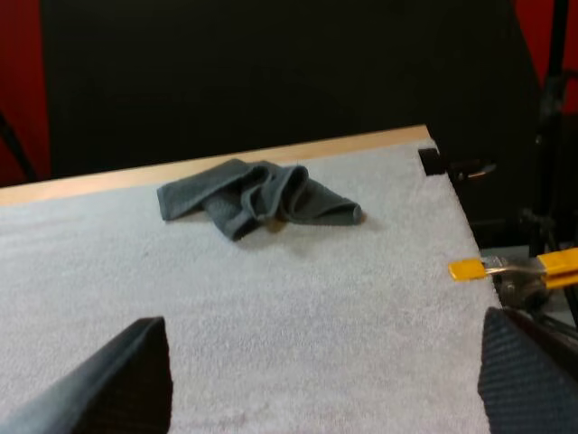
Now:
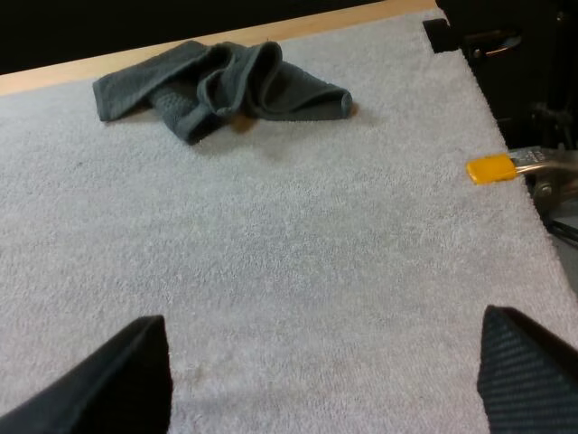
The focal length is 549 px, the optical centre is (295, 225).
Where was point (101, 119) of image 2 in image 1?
[163, 218]
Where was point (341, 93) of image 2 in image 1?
[353, 206]
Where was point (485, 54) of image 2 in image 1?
[467, 177]
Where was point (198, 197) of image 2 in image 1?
[240, 283]
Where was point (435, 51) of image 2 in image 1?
[427, 174]
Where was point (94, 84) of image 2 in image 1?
[158, 190]
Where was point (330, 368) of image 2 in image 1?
[342, 416]
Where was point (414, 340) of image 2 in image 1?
[406, 397]
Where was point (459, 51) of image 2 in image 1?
[445, 174]
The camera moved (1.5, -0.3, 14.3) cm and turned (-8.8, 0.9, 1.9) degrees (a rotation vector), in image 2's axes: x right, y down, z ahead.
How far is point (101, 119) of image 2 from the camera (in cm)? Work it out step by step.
Same point in image 1: (163, 218)
Lens distortion: small
Corrected for the turn = (163, 218) rotated by (8.8, -0.9, -1.9) degrees = (150, 137)
Disparity in x = 150 − 101 = 49 px
Pixels from centre = 150 − 295 = -145 px
Depth = (focal length × move right − pixels from centre × move ahead) / disparity = (549 × 1.5 − (-145) × 14.3) / 49 = (823.5 − (-2073.5)) / 49 = 2897 / 49 = 59.1 cm
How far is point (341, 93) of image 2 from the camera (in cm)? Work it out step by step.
Same point in image 1: (353, 206)
Lens distortion: small
Corrected for the turn = (353, 206) rotated by (8.8, -0.9, -1.9) degrees = (343, 119)
Disparity in y = 119 − 93 = 26 px
Pixels from centre = 119 − 225 = -106 px
Depth = (focal length × move down − pixels from centre × move ahead) / disparity = (549 × (-0.3) − (-106) × 14.3) / 26 = (-164.7 − (-1515.8)) / 26 = 1351.1 / 26 = 52.0 cm
